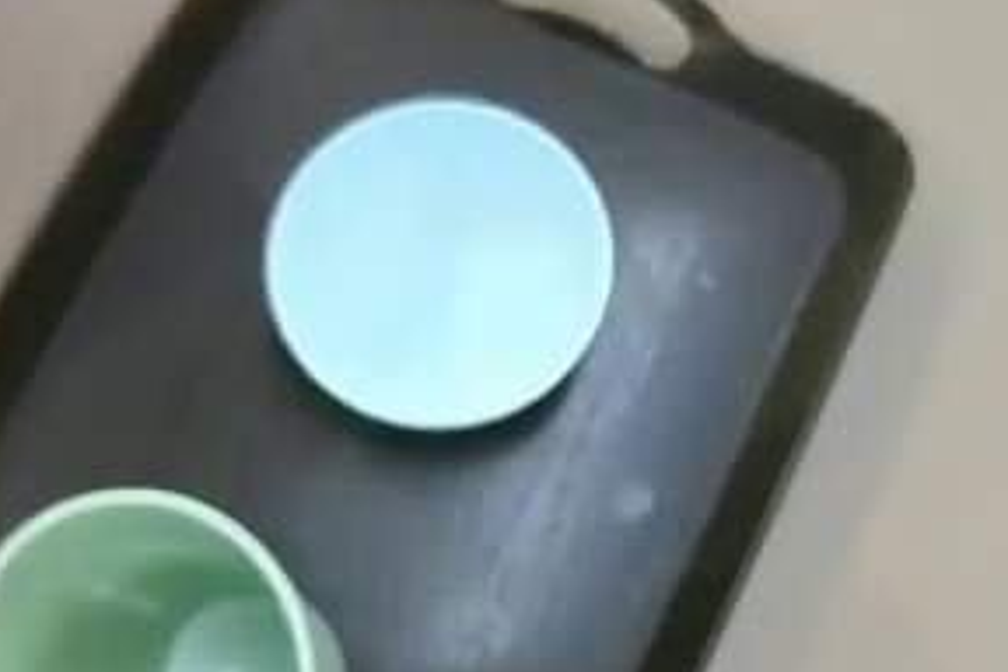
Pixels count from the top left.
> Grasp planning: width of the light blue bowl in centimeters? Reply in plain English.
Width-wise, the light blue bowl comes in at 11.5 cm.
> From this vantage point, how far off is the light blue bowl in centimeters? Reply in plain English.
Measured from the camera, the light blue bowl is 41.4 cm away.
